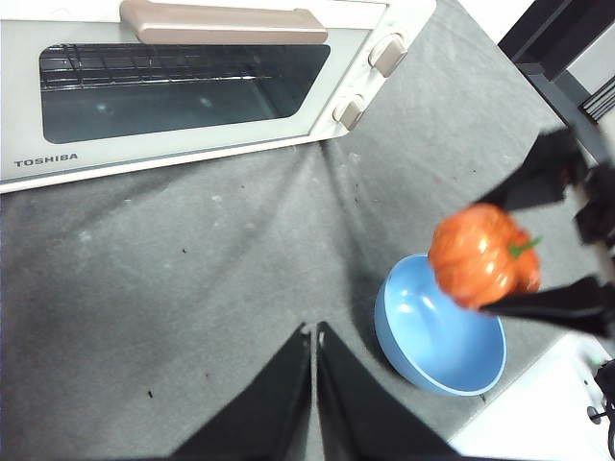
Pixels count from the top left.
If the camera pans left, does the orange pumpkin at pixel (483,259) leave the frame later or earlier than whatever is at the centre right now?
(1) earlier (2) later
1
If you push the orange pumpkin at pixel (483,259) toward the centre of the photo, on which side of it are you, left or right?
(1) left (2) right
2
